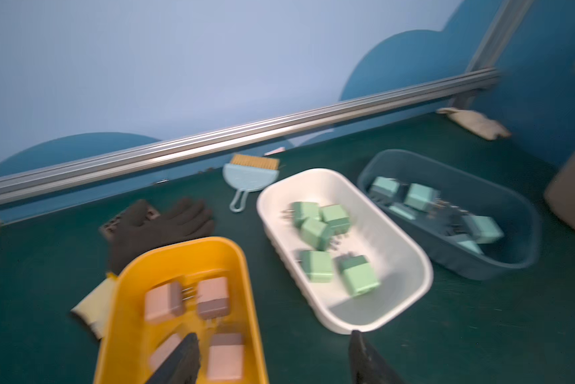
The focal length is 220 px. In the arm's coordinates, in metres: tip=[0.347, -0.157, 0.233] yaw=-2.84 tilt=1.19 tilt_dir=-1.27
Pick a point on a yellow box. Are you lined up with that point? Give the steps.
Yellow box: pixel (179, 249)
Going straight down, the gripper lands at: (275, 383)
Offset right in the picture ≈ -0.130 m
Offset up in the picture ≈ 0.132 m
Picture right, in the arm's axes = (cos(yaw), sin(yaw)) = (cos(-2.84), sin(-2.84)) = (-0.955, -0.297)
Picture up, in the arm's axes = (-sin(yaw), cos(yaw)) = (0.297, -0.955)
Move = offset right × picture right + offset up × picture up = -0.130 × (-0.955, -0.297) + 0.132 × (0.297, -0.955) = (0.163, -0.087) m
New position = tip + move = (0.347, -0.157) + (0.163, -0.087) = (0.510, -0.244) m
Distance to move = √(0.163² + (-0.087)²) = 0.185 m
Lined up (within 0.02 m)? 0.185 ≥ 0.02, so no
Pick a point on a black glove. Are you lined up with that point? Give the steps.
Black glove: pixel (166, 223)
Going straight down, the gripper lands at: (275, 383)
Offset right in the picture ≈ -0.184 m
Offset up in the picture ≈ 0.201 m
Picture right, in the arm's axes = (cos(yaw), sin(yaw)) = (cos(-2.84), sin(-2.84)) = (-0.955, -0.297)
Picture up, in the arm's axes = (-sin(yaw), cos(yaw)) = (0.297, -0.955)
Move = offset right × picture right + offset up × picture up = -0.184 × (-0.955, -0.297) + 0.201 × (0.297, -0.955) = (0.235, -0.137) m
New position = tip + move = (0.347, -0.157) + (0.235, -0.137) = (0.582, -0.294) m
Distance to move = √(0.235² + (-0.137)²) = 0.272 m
Lined up (within 0.02 m)? 0.272 ≥ 0.02, so no
